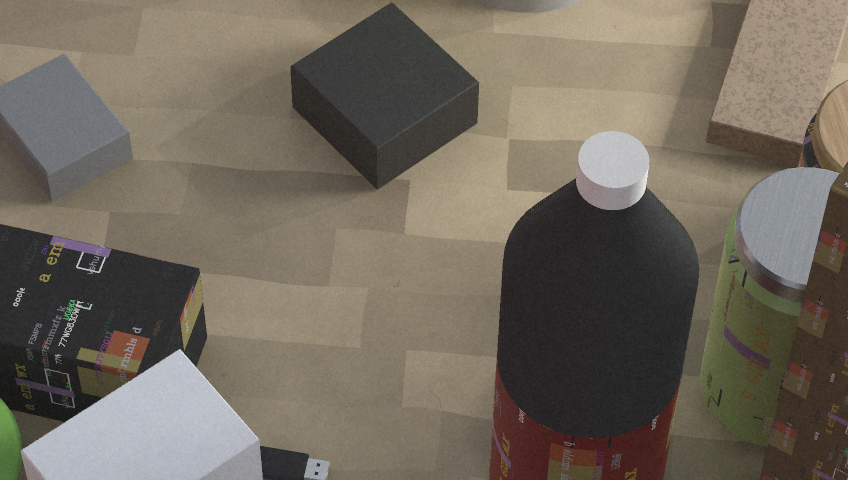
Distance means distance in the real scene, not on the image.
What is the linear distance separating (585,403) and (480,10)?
1.424 ft

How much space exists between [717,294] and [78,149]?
379 mm

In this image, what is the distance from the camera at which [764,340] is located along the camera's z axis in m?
1.24

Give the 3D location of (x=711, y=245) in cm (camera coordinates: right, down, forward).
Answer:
(16.3, 0.3, 139.4)

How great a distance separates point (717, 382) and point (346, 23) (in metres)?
0.34

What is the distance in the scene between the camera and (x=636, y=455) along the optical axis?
116.6 centimetres

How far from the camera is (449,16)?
149.0 centimetres

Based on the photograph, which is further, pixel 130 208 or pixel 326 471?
pixel 130 208

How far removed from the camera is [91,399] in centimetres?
129.4

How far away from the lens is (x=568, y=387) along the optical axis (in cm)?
110.9

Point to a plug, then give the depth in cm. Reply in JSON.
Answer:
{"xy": [291, 465], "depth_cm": 130.1}

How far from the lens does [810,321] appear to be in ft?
3.59

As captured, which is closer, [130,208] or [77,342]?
[77,342]

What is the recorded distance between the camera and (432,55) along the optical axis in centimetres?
142.1

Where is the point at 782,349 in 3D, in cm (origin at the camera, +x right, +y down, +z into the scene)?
(18.0, 5.5, 123.5)

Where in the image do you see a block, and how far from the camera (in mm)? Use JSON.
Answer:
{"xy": [61, 127], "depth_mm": 1404}

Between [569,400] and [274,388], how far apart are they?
10.40 inches

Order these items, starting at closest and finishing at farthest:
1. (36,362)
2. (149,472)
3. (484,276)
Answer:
(149,472)
(36,362)
(484,276)

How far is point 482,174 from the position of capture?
142.2 centimetres
